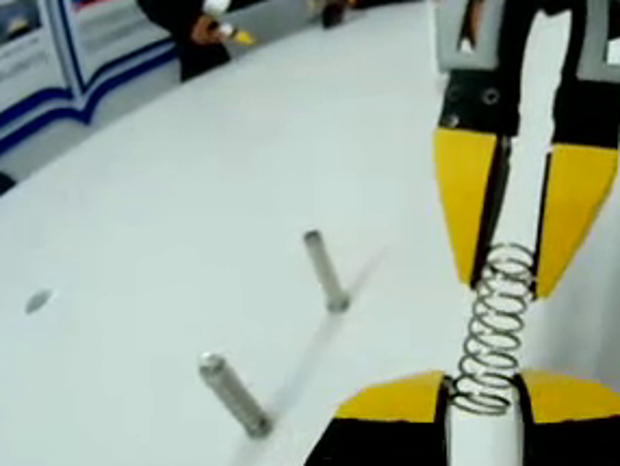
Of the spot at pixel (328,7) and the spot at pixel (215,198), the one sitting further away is the spot at pixel (328,7).
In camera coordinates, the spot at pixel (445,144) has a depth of thirteen centimetres.
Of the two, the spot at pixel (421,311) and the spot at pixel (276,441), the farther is the spot at pixel (421,311).
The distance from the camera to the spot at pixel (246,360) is twenty-nine centimetres.
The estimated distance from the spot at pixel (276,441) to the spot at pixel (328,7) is one hundred fifty centimetres.
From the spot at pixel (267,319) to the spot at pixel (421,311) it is eleven centimetres.
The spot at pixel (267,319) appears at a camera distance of thirty-two centimetres.
